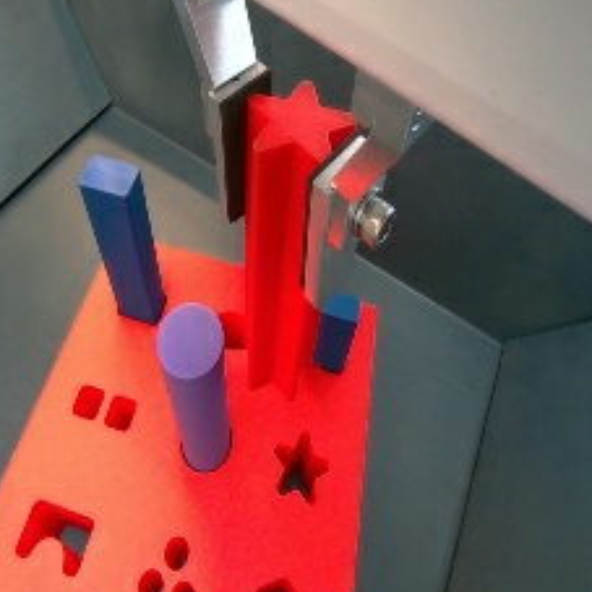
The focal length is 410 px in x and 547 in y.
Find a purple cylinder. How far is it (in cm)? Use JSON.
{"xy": [191, 340], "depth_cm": 19.7}
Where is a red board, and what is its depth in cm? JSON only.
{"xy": [97, 452], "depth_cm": 27.2}
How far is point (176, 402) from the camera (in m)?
0.21
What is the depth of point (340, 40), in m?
0.08
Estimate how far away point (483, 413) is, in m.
0.35
